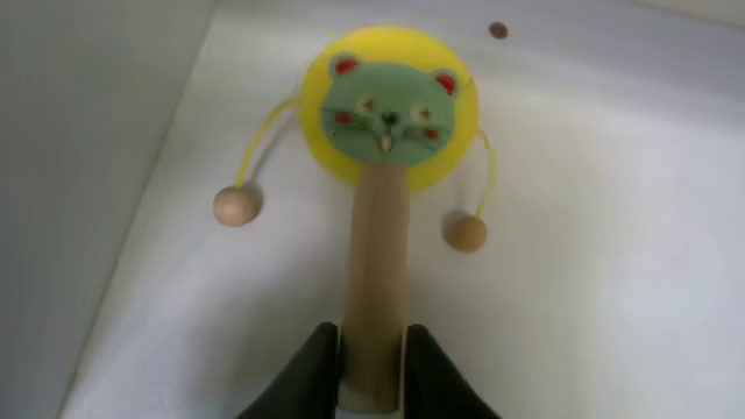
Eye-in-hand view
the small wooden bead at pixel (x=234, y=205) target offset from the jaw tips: Left: 4.3 cm, then up: 2.0 cm, then forward: 3.1 cm
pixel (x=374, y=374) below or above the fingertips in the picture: Below
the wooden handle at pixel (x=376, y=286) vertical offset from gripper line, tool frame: Up: 1.3 cm
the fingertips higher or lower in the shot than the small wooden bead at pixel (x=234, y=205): Lower
